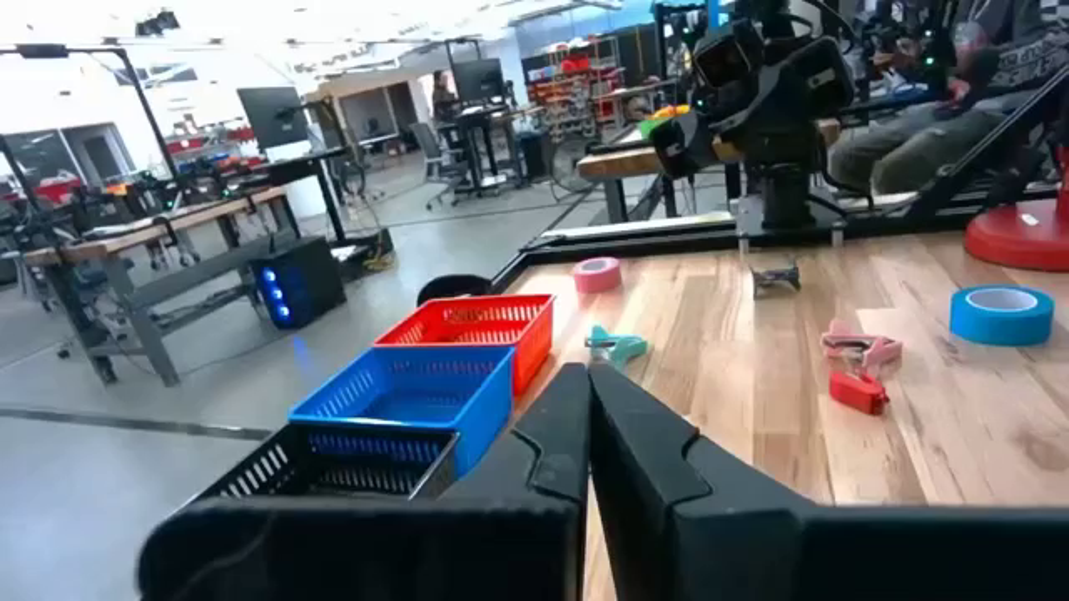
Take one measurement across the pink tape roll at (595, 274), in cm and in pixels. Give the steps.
Actual size ≈ 5.6 cm
Edges: (575, 278), (620, 271)
Size in pixels = √((620 - 575)² + (278 - 271)²) = 46 px
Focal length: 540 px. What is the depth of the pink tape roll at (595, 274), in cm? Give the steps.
Depth = focal length × actual size / size in pixels = 540 × 5.6 / 46 = 65.7 cm
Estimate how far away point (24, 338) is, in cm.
410.6
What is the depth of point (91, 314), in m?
3.197
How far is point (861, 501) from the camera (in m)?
0.297
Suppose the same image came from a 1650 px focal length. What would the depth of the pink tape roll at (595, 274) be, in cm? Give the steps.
Depth = focal length × actual size / size in pixels = 1650 × 5.6 / 46 = 200.9 cm
